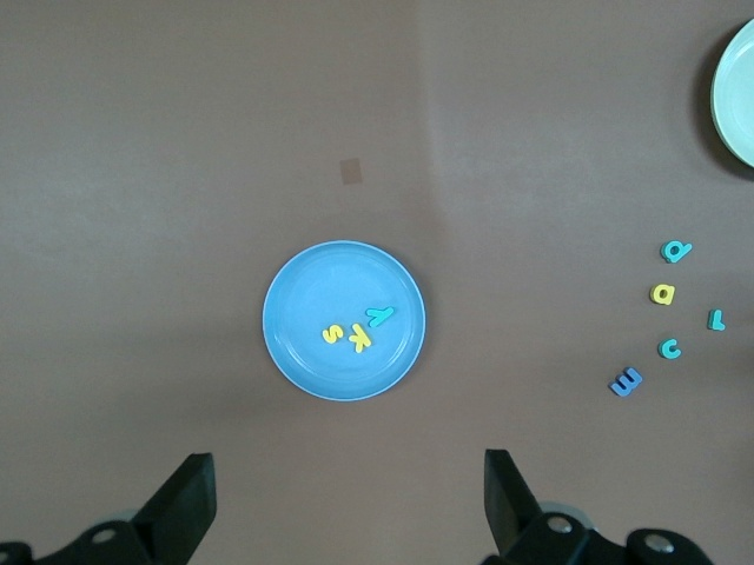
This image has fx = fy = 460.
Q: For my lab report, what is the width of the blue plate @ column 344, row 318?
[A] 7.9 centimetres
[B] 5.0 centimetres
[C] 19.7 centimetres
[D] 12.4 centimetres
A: [C]
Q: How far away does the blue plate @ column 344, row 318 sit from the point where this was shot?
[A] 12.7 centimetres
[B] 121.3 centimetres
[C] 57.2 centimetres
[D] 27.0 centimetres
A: [C]
